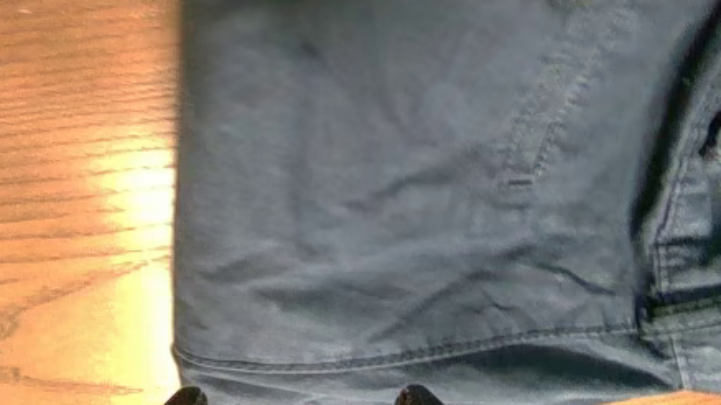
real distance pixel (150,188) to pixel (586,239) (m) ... 0.190
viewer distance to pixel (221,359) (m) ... 0.224
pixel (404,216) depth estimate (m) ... 0.223
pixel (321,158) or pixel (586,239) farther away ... pixel (586,239)
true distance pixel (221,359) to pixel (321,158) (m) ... 0.099
